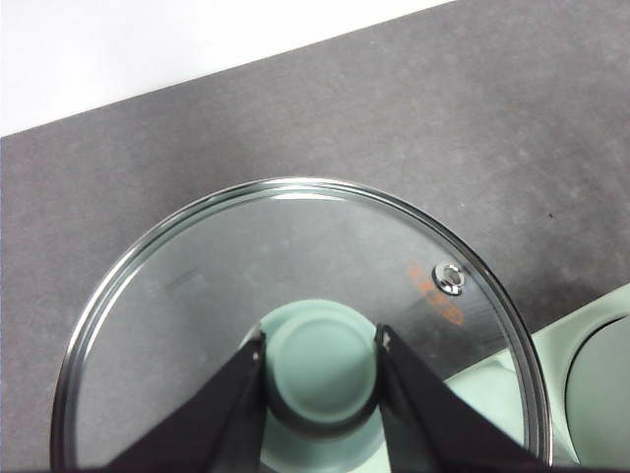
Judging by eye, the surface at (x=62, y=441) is 13 centimetres from the camera.
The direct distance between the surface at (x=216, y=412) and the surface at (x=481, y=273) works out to 12 centimetres.
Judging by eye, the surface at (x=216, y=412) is 8 centimetres from the camera.
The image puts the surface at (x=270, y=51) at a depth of 49 centimetres.
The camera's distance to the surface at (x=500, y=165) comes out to 45 centimetres.
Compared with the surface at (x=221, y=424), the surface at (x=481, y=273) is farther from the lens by 9 centimetres.
